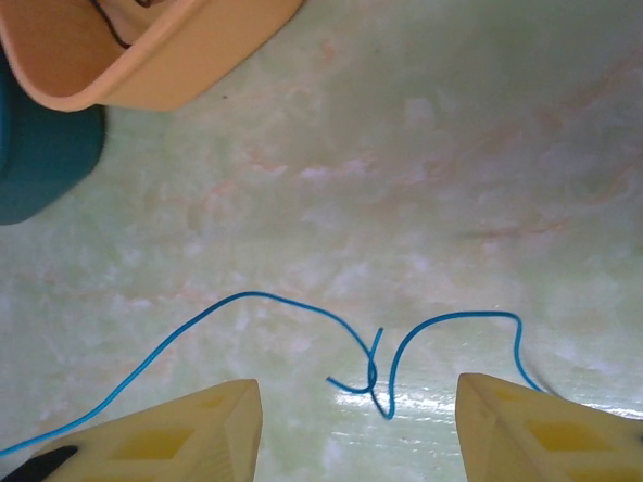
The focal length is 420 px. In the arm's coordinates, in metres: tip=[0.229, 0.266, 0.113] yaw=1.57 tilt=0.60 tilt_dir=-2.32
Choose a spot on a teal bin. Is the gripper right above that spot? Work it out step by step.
Teal bin: at (49, 147)
Where the gripper would land: (463, 305)
Error right in the picture ≈ -0.222 m
Error up in the picture ≈ 0.086 m
Picture right, in the arm's axes = (cos(yaw), sin(yaw)) = (cos(1.57), sin(1.57)) = (0.001, 1.000)
Picture up, in the arm's axes = (-sin(yaw), cos(yaw)) = (-1.000, 0.001)
Move = error right × picture right + error up × picture up = -0.222 × (0.001, 1.000) + 0.086 × (-1.000, 0.001) = (-0.086, -0.222) m
New position = tip + move = (0.229, 0.266) + (-0.086, -0.222) = (0.143, 0.044) m
Distance to move = √((-0.086)² + (-0.222)²) = 0.238 m
Lined up (within 0.02 m)? 0.238 ≥ 0.02, so no
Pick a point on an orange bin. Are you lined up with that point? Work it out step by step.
Orange bin: at (191, 38)
Where the gripper would land: (463, 305)
Error right in the picture ≈ -0.103 m
Error up in the picture ≈ 0.120 m
Picture right, in the arm's axes = (cos(yaw), sin(yaw)) = (cos(1.57), sin(1.57)) = (0.001, 1.000)
Picture up, in the arm's axes = (-sin(yaw), cos(yaw)) = (-1.000, 0.001)
Move = error right × picture right + error up × picture up = -0.103 × (0.001, 1.000) + 0.120 × (-1.000, 0.001) = (-0.120, -0.103) m
New position = tip + move = (0.229, 0.266) + (-0.120, -0.103) = (0.109, 0.163) m
Distance to move = √((-0.120)² + (-0.103)²) = 0.158 m
Lined up (within 0.02 m)? 0.158 ≥ 0.02, so no
